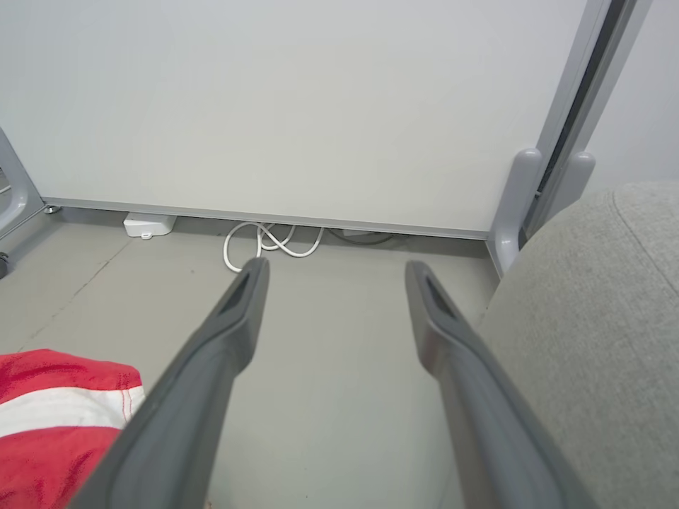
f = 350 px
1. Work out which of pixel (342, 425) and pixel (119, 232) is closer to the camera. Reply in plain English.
Looks like pixel (342, 425).
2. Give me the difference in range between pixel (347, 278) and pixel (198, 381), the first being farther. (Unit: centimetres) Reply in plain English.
The gap is 58.6 cm.
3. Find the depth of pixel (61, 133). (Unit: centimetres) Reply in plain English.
Approximately 61.3 cm.
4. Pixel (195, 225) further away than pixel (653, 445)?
Yes
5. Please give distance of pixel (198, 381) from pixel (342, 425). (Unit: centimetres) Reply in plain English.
roughly 43.0 cm
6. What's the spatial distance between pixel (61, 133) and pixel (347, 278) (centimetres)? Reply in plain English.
Close to 58.9 cm.
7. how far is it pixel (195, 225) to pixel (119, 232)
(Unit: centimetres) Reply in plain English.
Looks like 16.4 cm.
